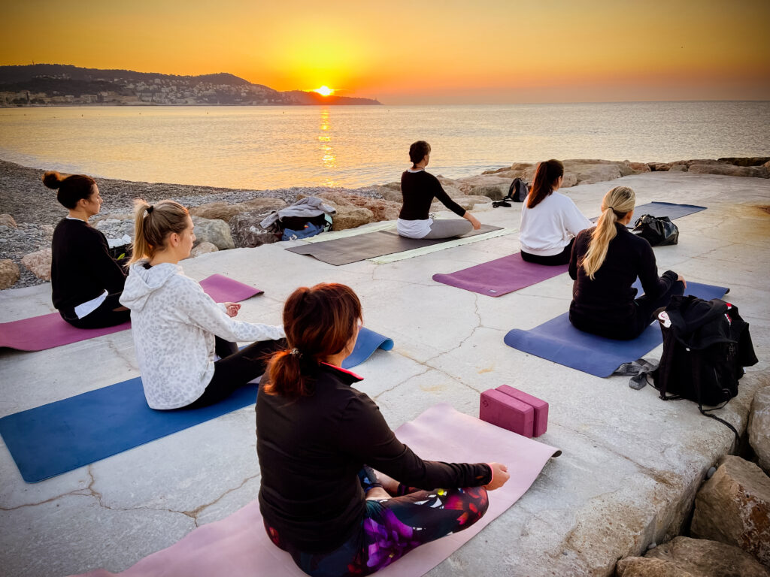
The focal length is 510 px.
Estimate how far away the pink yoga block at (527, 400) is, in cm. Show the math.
Edge pixels: (504, 384), (542, 434)
Actual size ≈ 31.1 cm
Size in the image = √((542 − 504)² + (434 − 384)²) = 63 px
Depth = focal length × actual size ÷ size in the image = 510 × 31.1 ÷ 63 = 251.8 cm
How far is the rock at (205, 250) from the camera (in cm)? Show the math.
Edge pixels: (189, 255), (218, 248)
Actual size ≈ 36.2 cm
Size in the image = √((218 − 189)² + (255 − 248)²) = 30 px
Depth = focal length × actual size ÷ size in the image = 510 × 36.2 ÷ 30 = 615.4 cm
